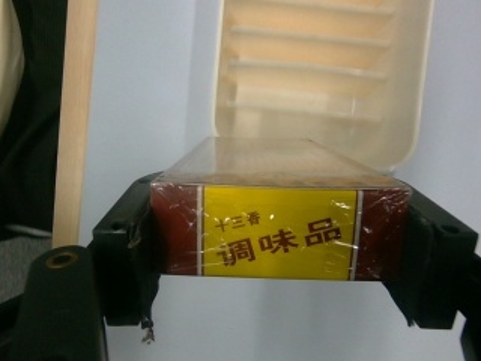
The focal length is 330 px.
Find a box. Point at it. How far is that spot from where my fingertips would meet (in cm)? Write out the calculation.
Where the fingertips would meet: at (259, 199), depth ~ 11.2 cm
Box: at (272, 209), depth ~ 6.6 cm
Forward = object depth - fingertip depth = 6.6 - 11.2 = -4.6 cm
Right of the fingertips ~ -0.1 cm
Down from the fingertips ~ -0.1 cm
Distance = sqrt(forward**2 + right**2 + down**2) = sqrt((-4.6)**2 + (-0.1)**2 + (-0.1)**2) = 4.6 cm
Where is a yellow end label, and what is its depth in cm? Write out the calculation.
Location: (277, 230)
Edge pixels: (202, 230), (353, 235)
Apparent size = sqrt((353 - 202)**2 + (235 - 230)**2) = 151 px
Actual size ~ 3.2 cm
Depth = focal length * actual size / apparent size = 330 * 3.2 / 151 = 7.0 cm
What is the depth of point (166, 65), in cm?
30.5
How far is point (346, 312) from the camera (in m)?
0.331
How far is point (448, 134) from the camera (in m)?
0.317
